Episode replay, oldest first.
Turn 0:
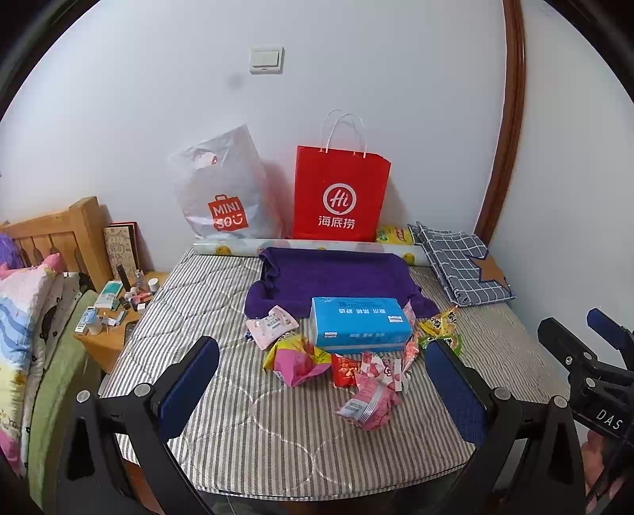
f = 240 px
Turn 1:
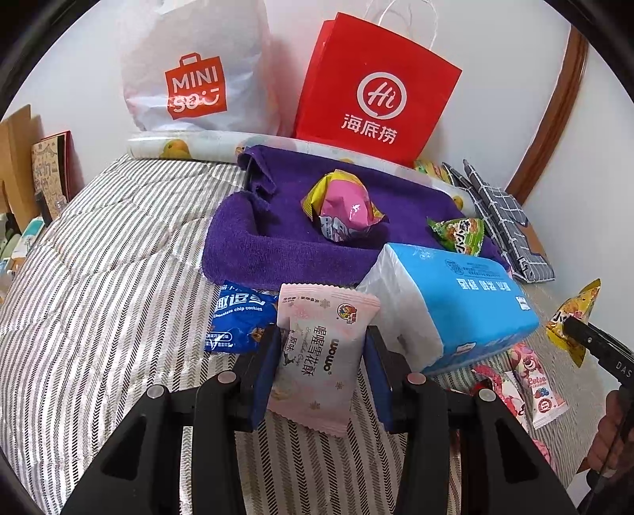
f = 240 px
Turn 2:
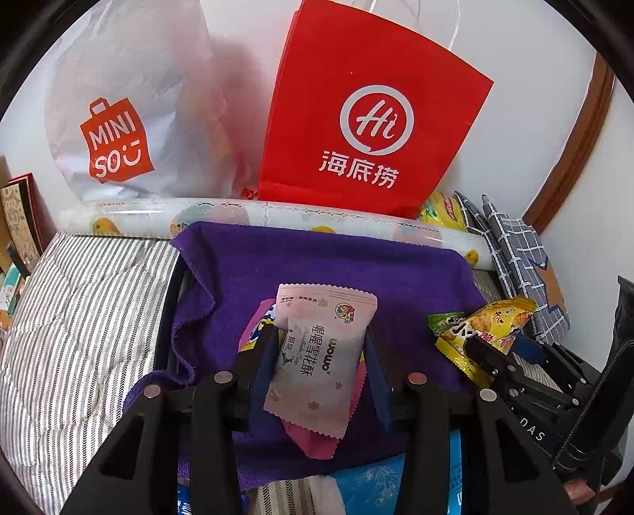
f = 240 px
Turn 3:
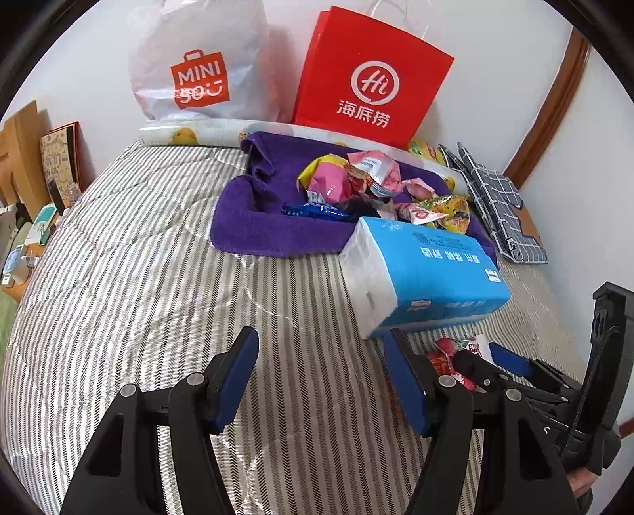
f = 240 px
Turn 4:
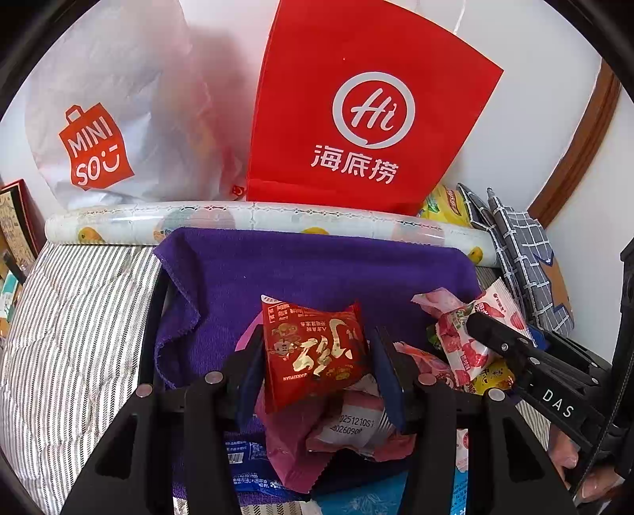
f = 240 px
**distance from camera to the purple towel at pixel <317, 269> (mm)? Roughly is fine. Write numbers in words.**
Two hundred forty-three millimetres

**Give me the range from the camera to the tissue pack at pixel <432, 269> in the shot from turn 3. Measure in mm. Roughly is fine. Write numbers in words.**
One hundred seventy millimetres

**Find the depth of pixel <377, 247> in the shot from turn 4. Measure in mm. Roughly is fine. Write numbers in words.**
Two hundred fifty-four millimetres

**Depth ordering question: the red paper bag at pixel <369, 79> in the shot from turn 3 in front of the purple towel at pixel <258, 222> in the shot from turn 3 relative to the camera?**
No

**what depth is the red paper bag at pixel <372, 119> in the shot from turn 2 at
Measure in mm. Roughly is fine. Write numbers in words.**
Two hundred twenty-three millimetres

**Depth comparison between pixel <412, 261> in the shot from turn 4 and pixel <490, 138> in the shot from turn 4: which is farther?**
Pixel <490, 138> in the shot from turn 4

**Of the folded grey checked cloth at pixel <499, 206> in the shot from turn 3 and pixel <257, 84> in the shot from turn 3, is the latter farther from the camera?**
No

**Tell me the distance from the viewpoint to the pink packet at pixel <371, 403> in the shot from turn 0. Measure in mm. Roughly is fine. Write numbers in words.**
Two hundred fifty-three millimetres

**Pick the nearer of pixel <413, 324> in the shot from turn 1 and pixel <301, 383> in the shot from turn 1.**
Pixel <301, 383> in the shot from turn 1

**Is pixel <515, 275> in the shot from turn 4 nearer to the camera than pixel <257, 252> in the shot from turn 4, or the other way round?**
Pixel <257, 252> in the shot from turn 4

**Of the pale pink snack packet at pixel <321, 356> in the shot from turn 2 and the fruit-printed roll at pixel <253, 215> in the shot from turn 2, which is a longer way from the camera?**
The fruit-printed roll

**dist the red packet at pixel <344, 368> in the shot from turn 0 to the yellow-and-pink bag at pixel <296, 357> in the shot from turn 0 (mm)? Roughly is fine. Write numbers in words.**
Seventy-seven millimetres

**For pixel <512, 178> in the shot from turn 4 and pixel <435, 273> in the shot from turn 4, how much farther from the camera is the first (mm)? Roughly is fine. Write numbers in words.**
One hundred twenty-three millimetres

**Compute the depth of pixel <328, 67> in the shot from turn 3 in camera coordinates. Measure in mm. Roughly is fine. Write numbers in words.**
Two hundred ninety-five millimetres

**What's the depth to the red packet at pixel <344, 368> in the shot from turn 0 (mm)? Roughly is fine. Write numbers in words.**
Three hundred twenty-seven millimetres

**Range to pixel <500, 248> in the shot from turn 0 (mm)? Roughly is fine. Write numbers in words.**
Seven hundred six millimetres

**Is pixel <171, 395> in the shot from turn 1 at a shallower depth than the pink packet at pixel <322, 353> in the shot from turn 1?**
Yes

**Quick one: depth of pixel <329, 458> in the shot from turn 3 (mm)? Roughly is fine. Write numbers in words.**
One hundred nineteen millimetres

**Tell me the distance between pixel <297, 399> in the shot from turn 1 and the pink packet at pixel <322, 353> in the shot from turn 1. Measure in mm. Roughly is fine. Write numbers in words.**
Twenty-eight millimetres

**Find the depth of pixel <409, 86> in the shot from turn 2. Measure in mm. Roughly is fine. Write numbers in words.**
One hundred ninety-one millimetres

